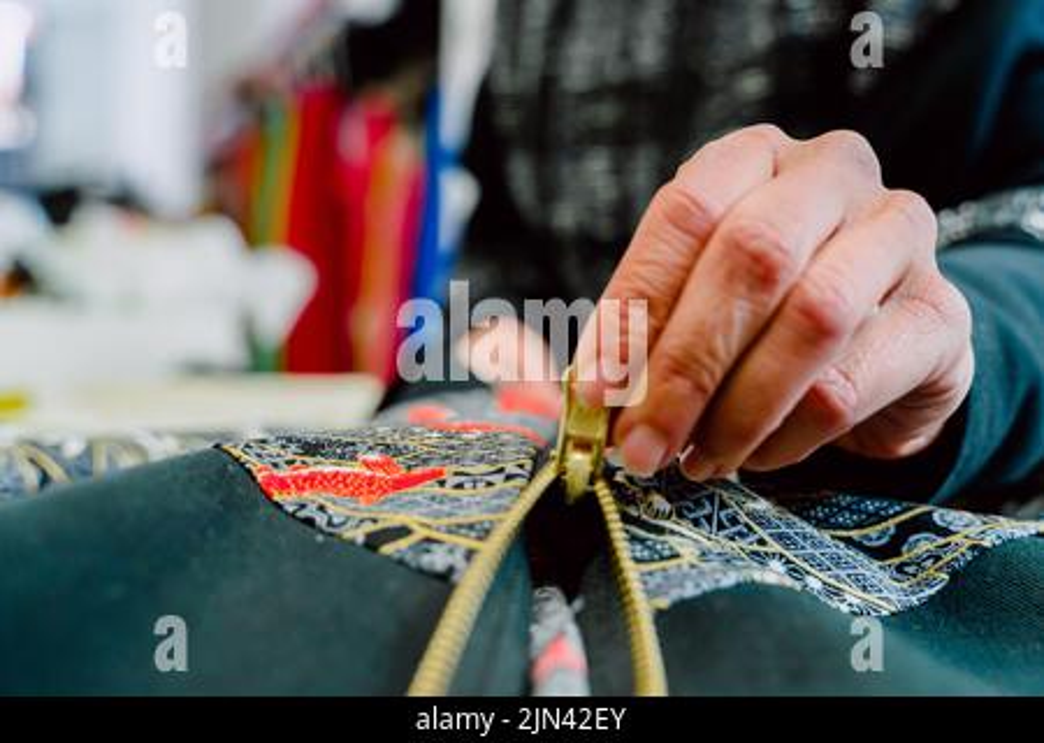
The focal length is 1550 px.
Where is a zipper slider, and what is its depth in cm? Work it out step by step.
Location: (581, 442)
Endpoints: (574, 368), (581, 498)
Size in pixels = sqrt((581 - 574)**2 + (498 - 368)**2) = 130 px
True size ~ 3.2 cm
Distance = focal length * true size / size in pixels = 1550 * 3.2 / 130 = 38.2 cm
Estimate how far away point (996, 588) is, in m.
0.40
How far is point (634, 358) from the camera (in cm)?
36.7
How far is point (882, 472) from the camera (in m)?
0.45
